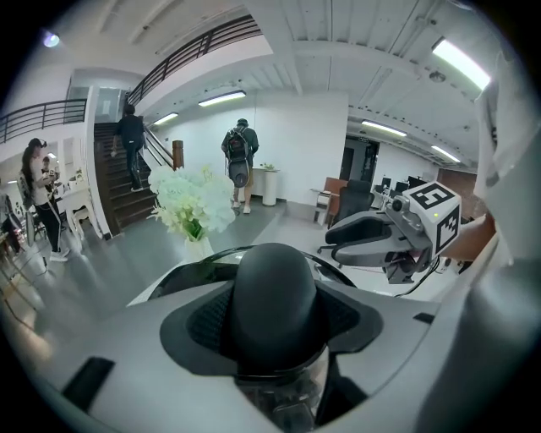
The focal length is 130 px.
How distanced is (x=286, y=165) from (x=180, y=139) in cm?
350.0

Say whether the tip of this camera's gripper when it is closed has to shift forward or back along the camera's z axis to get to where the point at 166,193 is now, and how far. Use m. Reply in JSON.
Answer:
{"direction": "forward", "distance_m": 0.027}

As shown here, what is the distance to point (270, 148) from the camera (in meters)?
2.626

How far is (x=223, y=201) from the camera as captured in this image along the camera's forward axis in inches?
7.27

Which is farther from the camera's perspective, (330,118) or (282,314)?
(330,118)

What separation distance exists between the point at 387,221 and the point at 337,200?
93.73 inches

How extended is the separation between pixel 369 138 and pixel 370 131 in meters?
0.341

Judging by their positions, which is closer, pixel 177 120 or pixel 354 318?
pixel 354 318

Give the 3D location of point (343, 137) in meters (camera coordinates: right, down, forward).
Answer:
(1.427, -1.645, 2.131)

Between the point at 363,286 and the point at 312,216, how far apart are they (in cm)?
170.7

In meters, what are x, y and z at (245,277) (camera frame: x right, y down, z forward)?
(-0.022, 0.047, 0.096)

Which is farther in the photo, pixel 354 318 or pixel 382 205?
pixel 382 205

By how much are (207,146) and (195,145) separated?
1.582 feet

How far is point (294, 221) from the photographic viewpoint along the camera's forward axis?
8.650ft

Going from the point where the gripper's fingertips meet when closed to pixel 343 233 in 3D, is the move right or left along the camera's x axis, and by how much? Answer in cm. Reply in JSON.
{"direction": "right", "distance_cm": 10.5}

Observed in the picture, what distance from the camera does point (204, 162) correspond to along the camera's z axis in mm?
3191

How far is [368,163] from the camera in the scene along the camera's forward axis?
411.8 cm

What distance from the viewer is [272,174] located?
8.015 ft

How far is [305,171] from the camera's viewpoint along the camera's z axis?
259.5 centimetres

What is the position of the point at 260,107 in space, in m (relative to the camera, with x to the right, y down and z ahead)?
(-0.270, -2.493, 2.330)

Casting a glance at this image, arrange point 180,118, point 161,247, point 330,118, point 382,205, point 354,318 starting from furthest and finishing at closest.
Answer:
point 382,205 → point 180,118 → point 330,118 → point 161,247 → point 354,318

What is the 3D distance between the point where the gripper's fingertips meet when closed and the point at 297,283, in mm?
22

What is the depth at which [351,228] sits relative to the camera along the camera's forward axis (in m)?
0.187

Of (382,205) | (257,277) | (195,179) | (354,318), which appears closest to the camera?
(354,318)

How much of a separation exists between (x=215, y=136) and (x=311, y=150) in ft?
7.993

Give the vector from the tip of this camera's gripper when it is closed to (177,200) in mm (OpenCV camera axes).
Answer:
(-129, -77, 30)

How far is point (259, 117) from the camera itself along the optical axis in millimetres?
2419
